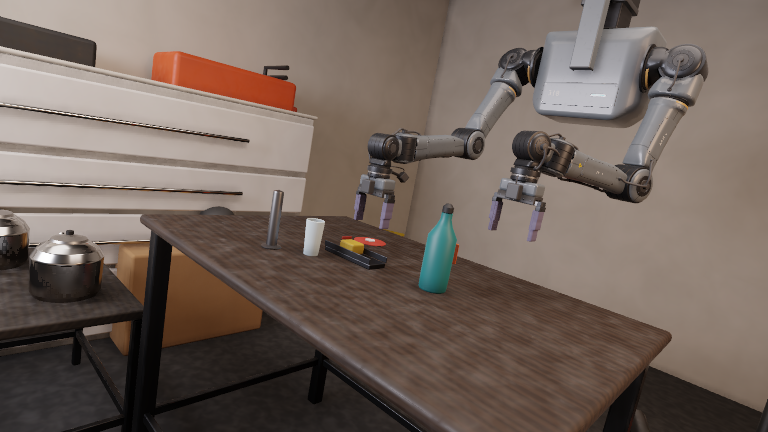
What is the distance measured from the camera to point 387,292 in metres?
0.945

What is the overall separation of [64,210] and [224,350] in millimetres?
951

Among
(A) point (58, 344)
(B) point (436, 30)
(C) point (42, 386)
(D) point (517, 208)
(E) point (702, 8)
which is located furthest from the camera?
(B) point (436, 30)

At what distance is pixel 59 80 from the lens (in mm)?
1699

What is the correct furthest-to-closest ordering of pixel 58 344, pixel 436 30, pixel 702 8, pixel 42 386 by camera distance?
pixel 436 30, pixel 702 8, pixel 58 344, pixel 42 386

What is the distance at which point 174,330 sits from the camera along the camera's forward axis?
2088 millimetres

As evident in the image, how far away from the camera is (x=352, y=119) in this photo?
3.555 m

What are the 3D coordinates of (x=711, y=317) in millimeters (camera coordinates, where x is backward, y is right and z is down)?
(-2720, 2063, 639)

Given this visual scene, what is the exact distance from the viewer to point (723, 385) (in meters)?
2.677

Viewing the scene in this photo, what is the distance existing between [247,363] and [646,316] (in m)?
2.611

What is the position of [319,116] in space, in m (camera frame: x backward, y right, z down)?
(-3.313, -0.495, -0.763)

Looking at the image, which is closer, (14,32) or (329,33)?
(14,32)

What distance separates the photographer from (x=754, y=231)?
8.475ft

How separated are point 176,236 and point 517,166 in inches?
33.62

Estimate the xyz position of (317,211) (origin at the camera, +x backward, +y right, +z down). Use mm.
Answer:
(-3519, -542, -37)

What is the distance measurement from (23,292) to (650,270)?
3.339 metres

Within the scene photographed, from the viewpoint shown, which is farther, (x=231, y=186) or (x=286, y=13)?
(x=286, y=13)

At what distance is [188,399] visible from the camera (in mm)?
1429

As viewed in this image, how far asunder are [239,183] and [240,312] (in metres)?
0.698

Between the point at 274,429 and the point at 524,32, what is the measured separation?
11.203ft

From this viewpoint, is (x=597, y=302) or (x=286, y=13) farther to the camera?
(x=597, y=302)

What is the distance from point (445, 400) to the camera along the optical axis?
563 mm

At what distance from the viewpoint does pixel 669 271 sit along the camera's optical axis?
287.4 centimetres
